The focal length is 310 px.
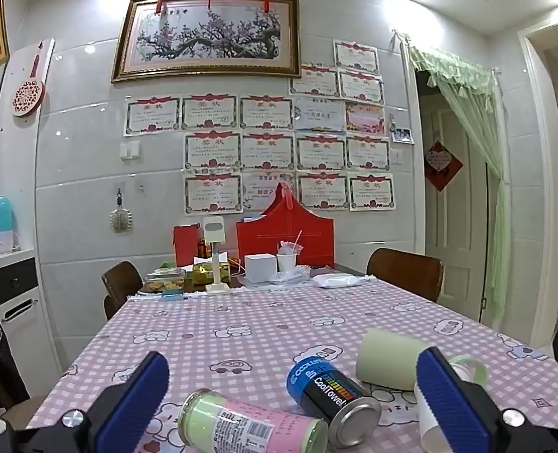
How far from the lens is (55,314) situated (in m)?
1.261

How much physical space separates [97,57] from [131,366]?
1.588m

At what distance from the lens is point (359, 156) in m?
1.585

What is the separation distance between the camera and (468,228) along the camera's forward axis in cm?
212.8

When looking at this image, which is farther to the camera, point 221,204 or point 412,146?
point 412,146

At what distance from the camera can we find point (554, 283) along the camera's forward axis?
1.550 m

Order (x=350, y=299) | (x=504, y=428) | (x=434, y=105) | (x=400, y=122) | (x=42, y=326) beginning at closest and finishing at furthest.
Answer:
(x=504, y=428)
(x=350, y=299)
(x=42, y=326)
(x=400, y=122)
(x=434, y=105)

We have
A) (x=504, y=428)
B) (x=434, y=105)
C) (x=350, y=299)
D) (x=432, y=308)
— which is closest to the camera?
(x=504, y=428)

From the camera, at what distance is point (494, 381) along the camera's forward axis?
32.9cm

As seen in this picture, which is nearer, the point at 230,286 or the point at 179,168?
the point at 230,286

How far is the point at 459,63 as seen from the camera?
170.6cm

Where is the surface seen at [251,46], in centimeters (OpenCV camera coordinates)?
(-15.1, -95.1, 142.6)

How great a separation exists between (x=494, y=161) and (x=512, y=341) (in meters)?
1.883

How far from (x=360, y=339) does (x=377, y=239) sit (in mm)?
1150

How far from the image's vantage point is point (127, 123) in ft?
4.353

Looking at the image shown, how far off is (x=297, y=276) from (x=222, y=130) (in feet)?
2.738

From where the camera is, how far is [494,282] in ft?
6.229

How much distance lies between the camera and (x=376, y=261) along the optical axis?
125.3 centimetres

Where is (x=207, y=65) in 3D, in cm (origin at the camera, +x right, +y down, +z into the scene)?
(-36.0, -81.7, 138.6)

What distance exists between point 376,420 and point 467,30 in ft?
8.981

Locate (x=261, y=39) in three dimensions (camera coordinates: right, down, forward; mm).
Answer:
(-99, -1001, 1436)

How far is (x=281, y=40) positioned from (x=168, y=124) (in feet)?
2.435

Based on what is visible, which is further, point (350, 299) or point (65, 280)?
point (65, 280)
